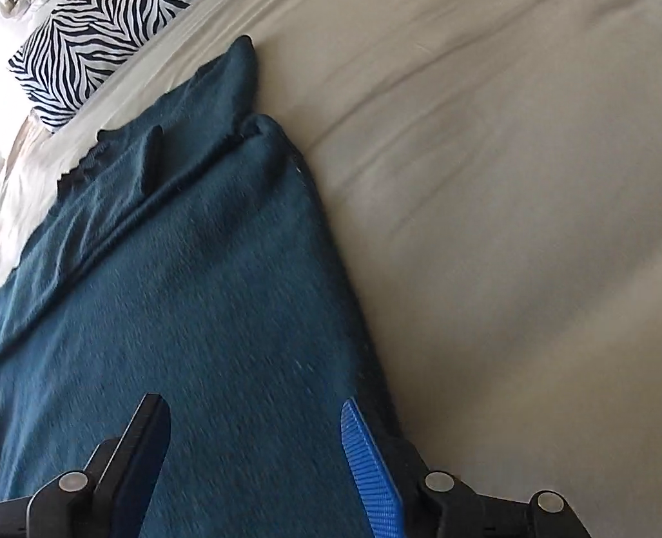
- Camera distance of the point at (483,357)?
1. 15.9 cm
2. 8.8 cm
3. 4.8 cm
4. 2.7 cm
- 1
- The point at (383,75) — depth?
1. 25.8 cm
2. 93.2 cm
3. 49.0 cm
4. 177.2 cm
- 1
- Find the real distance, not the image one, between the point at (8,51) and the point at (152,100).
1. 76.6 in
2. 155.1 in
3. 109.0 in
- 1
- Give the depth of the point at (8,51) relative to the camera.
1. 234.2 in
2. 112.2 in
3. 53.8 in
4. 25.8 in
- 3
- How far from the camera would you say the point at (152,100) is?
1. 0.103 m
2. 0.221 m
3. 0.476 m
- 3
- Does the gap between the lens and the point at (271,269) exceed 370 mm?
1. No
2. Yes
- 1
